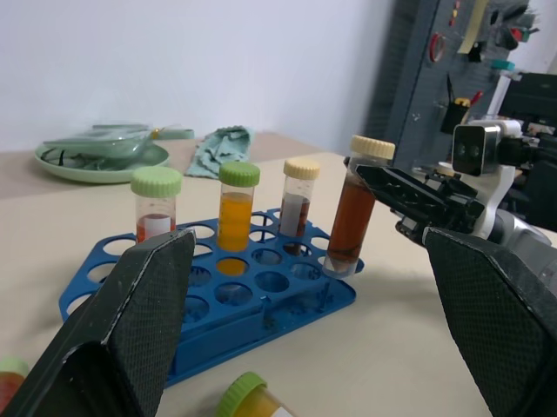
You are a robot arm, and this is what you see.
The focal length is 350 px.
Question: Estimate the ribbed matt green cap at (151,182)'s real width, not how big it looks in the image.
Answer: 1.3 inches

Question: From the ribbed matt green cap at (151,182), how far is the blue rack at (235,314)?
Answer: 4.2 inches

